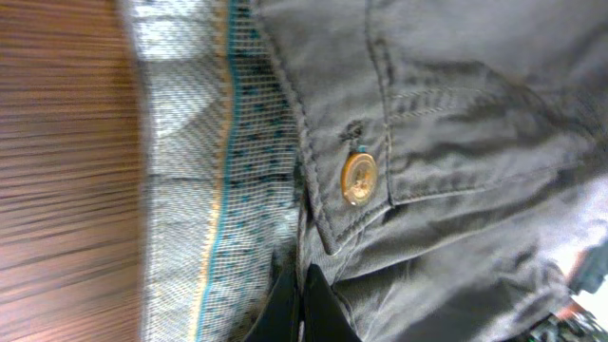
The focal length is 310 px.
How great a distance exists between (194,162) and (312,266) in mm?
45

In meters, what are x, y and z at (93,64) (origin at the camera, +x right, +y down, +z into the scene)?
(-0.047, -0.024, 0.069)

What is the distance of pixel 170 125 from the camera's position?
3.16 inches

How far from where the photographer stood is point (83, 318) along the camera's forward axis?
10.0 centimetres

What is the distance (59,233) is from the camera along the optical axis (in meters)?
0.083

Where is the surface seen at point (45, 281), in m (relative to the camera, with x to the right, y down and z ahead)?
(-0.074, 0.031, 0.087)

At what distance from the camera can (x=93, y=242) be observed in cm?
8.9

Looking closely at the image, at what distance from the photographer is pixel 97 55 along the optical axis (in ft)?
0.224

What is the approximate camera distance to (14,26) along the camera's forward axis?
0.060 m

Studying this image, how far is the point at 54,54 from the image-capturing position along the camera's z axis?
6.5cm

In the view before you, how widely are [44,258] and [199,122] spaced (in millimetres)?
58

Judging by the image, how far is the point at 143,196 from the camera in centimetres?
8.8

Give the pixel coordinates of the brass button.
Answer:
[360,179]

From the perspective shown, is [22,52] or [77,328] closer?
[22,52]

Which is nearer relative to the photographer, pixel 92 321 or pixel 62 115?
pixel 62 115

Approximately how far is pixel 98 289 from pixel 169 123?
0.061 m

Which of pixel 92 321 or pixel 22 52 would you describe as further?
pixel 92 321
